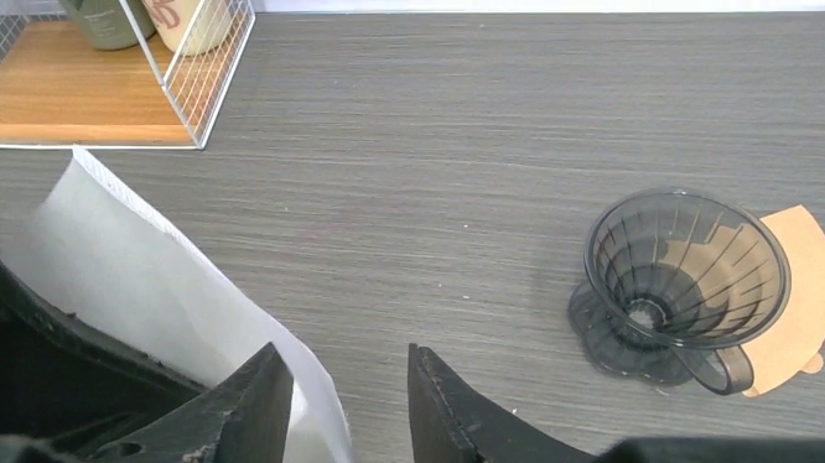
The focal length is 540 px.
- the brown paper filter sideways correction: 30.5 cm to the right
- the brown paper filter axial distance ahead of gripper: 14.9 cm
